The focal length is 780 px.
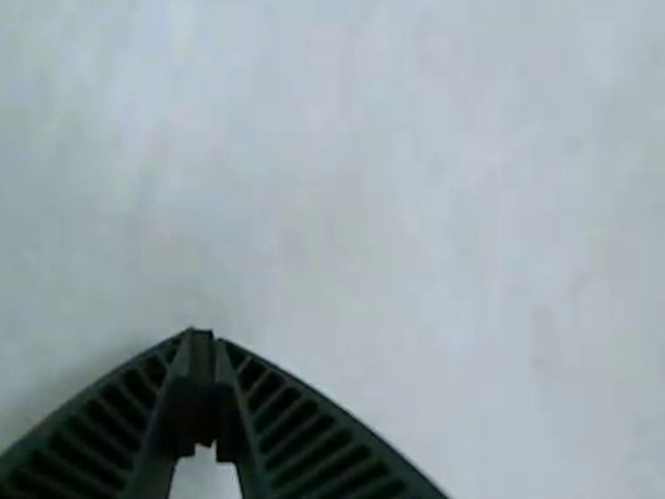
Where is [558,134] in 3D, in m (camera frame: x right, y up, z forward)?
(0.039, 0.020, 0.139)

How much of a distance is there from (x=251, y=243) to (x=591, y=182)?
5.9 centimetres

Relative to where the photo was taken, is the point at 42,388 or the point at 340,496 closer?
the point at 340,496

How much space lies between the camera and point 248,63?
137 mm

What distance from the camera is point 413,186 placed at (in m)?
0.137

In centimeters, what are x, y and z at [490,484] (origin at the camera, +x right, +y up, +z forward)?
(2.6, -3.9, 13.5)

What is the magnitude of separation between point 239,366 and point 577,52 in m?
0.080

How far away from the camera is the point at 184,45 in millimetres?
136

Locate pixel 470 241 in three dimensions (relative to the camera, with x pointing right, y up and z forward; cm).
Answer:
(2.4, 0.1, 13.7)

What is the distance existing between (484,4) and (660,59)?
0.104 feet

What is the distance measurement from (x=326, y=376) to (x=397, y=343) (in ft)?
0.044

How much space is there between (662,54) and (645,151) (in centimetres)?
1.7

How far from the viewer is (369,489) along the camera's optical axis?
3.64 inches

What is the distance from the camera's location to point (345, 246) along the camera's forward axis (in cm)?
13.6

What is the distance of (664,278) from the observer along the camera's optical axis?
13.9cm

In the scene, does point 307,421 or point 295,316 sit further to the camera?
point 295,316

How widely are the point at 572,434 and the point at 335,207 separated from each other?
0.181 feet

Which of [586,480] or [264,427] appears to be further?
[586,480]

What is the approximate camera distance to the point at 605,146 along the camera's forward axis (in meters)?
0.140

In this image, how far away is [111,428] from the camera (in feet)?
0.346

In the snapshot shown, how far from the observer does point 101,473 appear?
0.317 ft
